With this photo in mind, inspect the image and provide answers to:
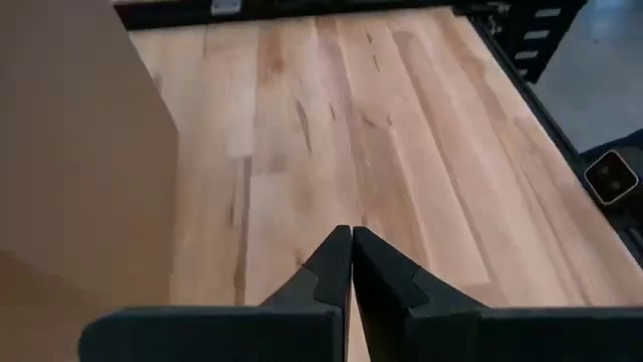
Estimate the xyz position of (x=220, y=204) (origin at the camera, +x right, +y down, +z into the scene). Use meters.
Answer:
(-0.112, 0.022, 0.351)

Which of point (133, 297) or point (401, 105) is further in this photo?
point (401, 105)

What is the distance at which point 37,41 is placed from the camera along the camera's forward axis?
0.180m

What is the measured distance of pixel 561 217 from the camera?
1.105ft

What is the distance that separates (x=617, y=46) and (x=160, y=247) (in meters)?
2.717

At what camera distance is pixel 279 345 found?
0.035 metres

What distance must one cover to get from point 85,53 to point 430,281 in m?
0.272

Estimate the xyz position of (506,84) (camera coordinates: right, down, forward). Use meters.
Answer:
(0.269, -0.147, 0.475)

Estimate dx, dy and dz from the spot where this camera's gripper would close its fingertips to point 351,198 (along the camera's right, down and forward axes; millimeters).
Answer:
(19, -4, 245)

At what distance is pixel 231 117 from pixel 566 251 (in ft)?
1.348

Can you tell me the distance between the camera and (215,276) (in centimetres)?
30.3

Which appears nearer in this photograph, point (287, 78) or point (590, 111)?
point (287, 78)

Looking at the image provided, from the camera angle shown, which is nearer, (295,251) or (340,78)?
(295,251)

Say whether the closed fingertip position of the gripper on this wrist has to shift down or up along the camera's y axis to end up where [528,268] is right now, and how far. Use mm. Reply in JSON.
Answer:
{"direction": "down", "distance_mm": 60}

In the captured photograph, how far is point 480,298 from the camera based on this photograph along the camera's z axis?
0.943 feet

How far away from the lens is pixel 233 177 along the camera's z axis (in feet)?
1.227

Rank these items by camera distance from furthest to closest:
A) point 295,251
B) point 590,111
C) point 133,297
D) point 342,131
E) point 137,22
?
point 590,111 → point 137,22 → point 342,131 → point 295,251 → point 133,297

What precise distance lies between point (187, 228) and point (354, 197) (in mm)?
178

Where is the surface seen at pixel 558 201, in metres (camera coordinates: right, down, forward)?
(0.253, 0.018, 0.349)

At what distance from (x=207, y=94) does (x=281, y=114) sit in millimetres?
120

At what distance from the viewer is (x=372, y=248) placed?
0.086 meters

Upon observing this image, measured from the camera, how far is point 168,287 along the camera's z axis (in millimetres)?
296

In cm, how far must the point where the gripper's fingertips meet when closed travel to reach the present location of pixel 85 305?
18.0

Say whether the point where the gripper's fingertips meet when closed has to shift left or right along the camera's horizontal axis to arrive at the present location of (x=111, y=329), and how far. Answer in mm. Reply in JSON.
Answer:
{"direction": "left", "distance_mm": 33}

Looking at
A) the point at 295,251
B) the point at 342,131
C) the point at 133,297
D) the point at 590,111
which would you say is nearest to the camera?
the point at 133,297

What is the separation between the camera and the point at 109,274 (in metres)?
0.216

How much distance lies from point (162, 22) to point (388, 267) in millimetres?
668
